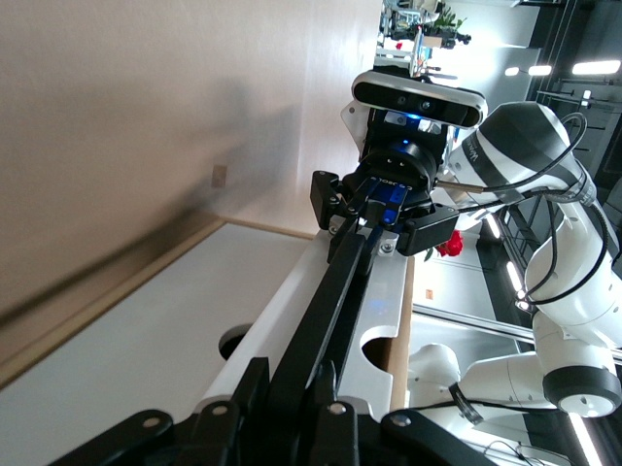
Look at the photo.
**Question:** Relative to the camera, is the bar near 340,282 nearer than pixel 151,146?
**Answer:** yep

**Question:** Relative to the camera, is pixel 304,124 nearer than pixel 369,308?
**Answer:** nope

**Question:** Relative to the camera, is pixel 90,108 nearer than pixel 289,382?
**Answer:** nope

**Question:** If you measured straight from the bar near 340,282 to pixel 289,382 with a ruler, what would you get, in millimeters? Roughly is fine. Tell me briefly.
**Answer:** The distance is about 75 mm.

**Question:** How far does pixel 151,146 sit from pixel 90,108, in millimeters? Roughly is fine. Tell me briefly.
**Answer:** My estimate is 60 mm.

